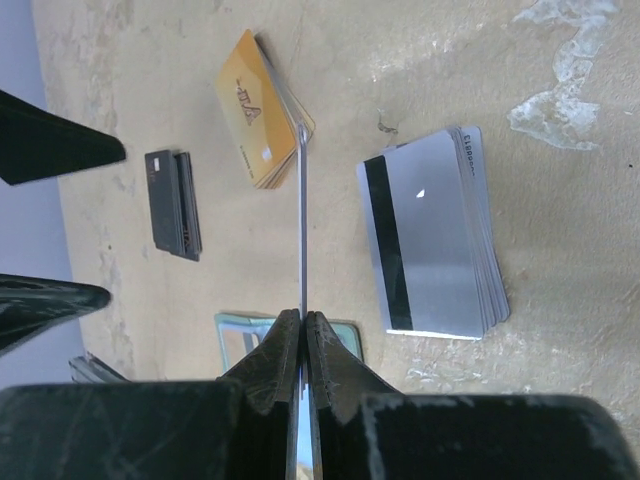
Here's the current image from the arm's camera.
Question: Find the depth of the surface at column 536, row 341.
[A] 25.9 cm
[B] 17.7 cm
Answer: B

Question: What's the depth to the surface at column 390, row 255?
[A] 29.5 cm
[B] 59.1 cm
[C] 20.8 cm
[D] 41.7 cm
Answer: C

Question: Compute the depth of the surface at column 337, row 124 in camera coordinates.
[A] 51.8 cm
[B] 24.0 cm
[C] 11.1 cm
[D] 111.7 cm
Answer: B

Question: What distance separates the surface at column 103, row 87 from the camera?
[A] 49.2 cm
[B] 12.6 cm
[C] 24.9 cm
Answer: A

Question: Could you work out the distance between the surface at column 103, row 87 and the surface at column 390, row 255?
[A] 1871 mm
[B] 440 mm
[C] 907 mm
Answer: B

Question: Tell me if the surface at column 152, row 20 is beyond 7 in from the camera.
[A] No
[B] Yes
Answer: B

